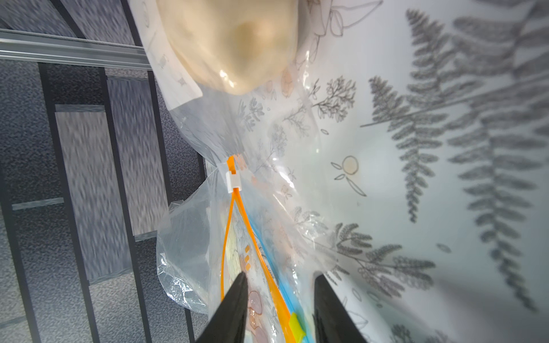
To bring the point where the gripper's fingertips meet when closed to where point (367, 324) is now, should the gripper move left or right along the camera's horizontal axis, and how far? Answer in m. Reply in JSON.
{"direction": "right", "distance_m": 0.042}

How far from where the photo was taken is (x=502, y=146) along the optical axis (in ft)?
0.151

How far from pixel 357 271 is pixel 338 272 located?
0.015m

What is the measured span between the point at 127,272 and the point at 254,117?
531mm

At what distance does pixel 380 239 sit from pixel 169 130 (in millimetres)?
533

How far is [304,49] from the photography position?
0.097 m

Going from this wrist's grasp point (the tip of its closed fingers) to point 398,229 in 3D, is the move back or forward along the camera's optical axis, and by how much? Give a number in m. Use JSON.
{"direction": "back", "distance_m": 0.024}

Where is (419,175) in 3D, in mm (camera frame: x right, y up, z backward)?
(46, -1, -62)

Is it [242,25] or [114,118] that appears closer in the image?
[242,25]

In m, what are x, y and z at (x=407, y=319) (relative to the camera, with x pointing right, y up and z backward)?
(0.049, -0.052, -0.072)

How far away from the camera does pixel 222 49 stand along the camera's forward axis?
77 mm

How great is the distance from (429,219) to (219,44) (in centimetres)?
9.6

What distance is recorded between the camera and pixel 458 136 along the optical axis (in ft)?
0.173

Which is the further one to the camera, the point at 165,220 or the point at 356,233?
the point at 165,220

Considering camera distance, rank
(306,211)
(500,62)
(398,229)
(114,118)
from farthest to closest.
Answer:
(114,118), (306,211), (398,229), (500,62)

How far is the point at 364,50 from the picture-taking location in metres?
0.073

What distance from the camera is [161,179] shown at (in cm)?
48.2

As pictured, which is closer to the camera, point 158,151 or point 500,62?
point 500,62

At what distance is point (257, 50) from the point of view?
8.2cm

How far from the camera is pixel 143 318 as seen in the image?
1.541 ft

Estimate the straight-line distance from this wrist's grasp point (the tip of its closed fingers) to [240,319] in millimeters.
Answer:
24

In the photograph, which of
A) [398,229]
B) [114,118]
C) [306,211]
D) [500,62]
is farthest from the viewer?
[114,118]

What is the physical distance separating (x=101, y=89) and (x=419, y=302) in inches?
23.95

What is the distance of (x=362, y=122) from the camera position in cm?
7.8

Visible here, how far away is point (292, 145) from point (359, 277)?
0.073 metres

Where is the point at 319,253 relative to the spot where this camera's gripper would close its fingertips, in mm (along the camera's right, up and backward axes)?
(24, 6, -19)

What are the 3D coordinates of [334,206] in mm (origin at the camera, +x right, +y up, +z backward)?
(29, -16, -99)
